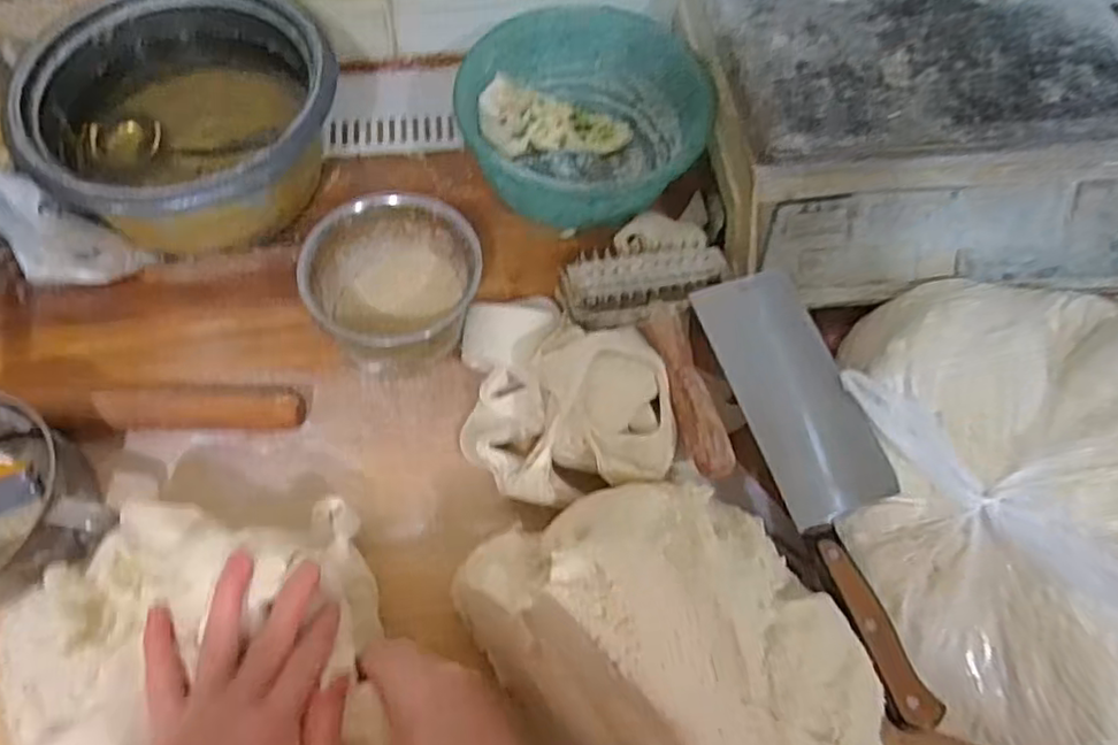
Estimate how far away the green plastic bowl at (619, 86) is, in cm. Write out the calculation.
Endpoints: (452, 106), (716, 106)
Real size ≈ 23.2 cm
Size in the image = 716 - 452 = 264 px
Focal length ≈ 720 px
Distance from the camera = focal length * real size / size in the image = 720 * 23.2 / 264 = 63.3 cm
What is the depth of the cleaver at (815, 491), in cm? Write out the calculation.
Endpoints: (725, 281), (943, 718)
Real size ≈ 32.3 cm
Size in the image = sqrt((943 - 725)^2 + (718 - 281)^2) = 488 px
Distance from the camera = focal length * real size / size in the image = 720 * 32.3 / 488 = 47.7 cm
